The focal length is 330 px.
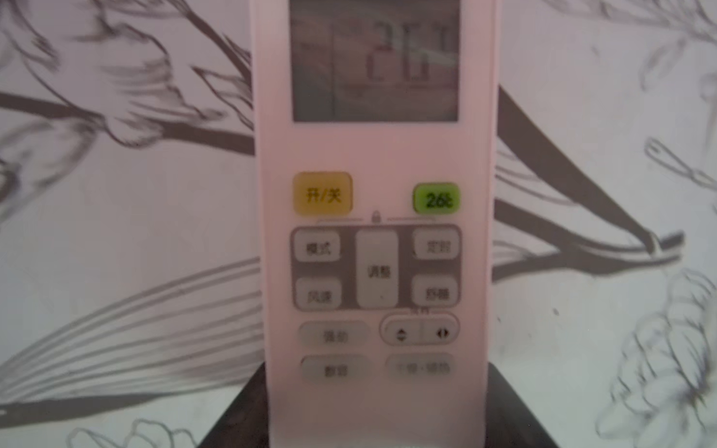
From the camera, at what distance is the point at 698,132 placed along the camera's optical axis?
0.090 meters

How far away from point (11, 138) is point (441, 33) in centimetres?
11.0

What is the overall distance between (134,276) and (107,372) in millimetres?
28

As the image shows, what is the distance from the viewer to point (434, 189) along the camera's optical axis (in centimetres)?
7.4

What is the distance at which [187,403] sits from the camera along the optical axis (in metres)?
0.103

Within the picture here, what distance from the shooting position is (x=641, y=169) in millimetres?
92

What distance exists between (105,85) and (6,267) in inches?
2.11

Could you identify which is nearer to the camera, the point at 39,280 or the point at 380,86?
the point at 380,86

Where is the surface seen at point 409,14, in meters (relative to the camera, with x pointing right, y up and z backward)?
(0.011, 0.043, -0.067)

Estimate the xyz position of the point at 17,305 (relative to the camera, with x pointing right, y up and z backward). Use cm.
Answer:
(-9.2, -2.0, -9.6)

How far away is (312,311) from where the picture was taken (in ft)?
0.261

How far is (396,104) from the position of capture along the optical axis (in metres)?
0.071

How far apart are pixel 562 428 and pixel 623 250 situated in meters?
0.057

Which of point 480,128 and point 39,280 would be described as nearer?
point 480,128

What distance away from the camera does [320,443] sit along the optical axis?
8.6 centimetres

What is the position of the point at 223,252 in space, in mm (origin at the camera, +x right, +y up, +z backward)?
(-37, -7, -94)

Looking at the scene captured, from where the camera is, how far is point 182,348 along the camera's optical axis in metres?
0.100

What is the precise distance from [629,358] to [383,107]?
109mm

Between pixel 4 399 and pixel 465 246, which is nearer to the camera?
pixel 465 246

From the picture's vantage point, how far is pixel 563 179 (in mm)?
92

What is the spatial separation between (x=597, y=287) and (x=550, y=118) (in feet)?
0.168
